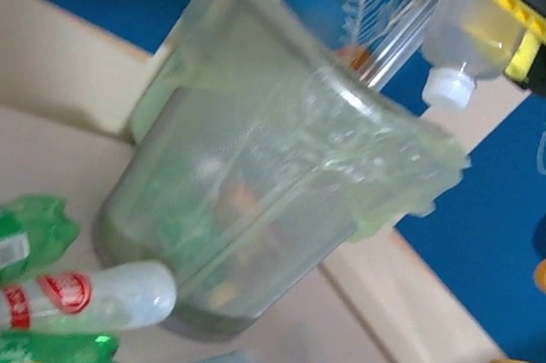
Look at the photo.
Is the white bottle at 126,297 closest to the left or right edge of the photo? Left
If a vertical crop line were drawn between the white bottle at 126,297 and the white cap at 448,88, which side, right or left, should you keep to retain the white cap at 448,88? Right
